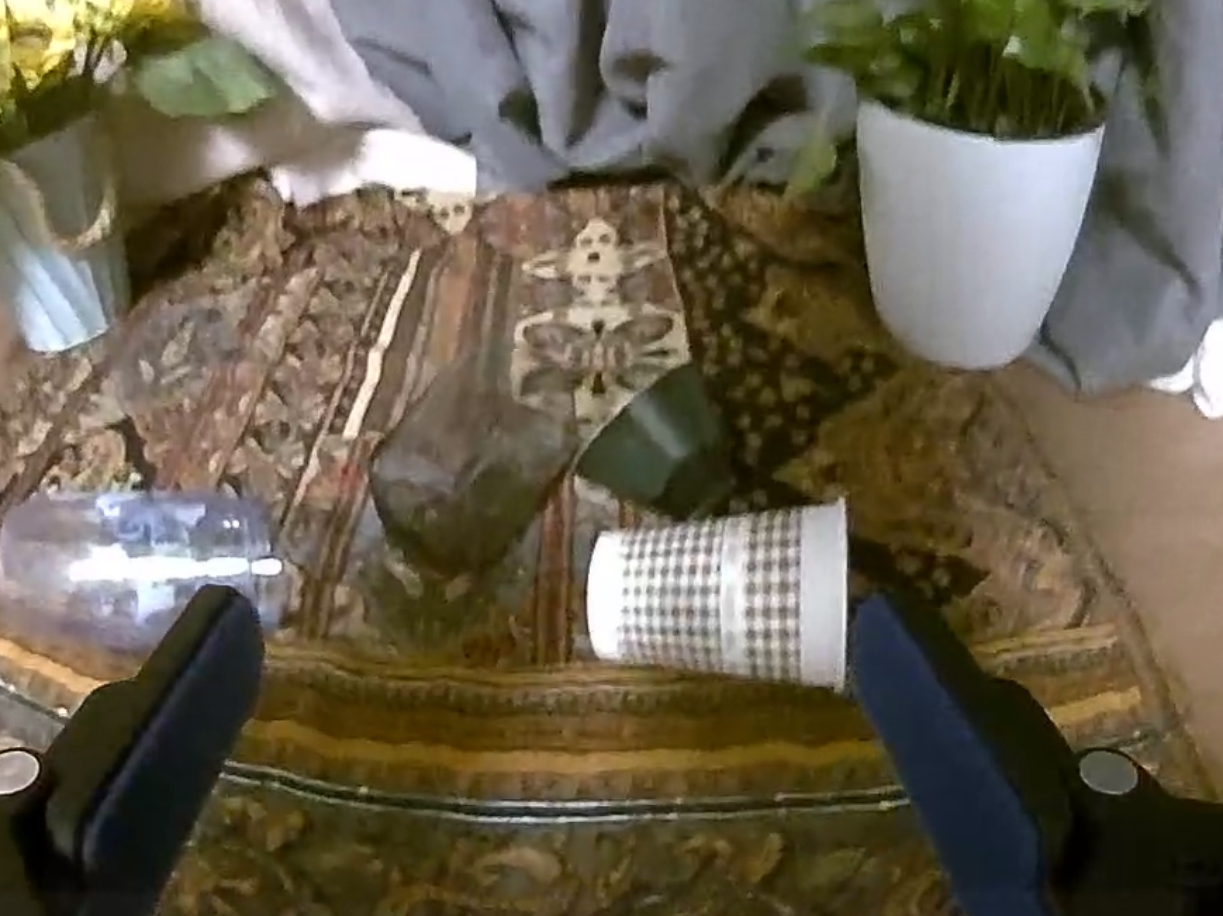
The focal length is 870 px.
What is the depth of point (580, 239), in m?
0.62
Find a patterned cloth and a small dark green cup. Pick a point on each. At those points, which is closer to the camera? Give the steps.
Patterned cloth: at (545, 871), depth ≈ 26.2 cm
Small dark green cup: at (664, 442), depth ≈ 37.3 cm
Comparison: 26.2 < 37.3
Closer to the camera: patterned cloth
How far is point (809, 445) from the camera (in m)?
0.43
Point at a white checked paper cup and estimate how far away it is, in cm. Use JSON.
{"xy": [721, 593], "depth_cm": 29.3}
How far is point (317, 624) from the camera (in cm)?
36.1
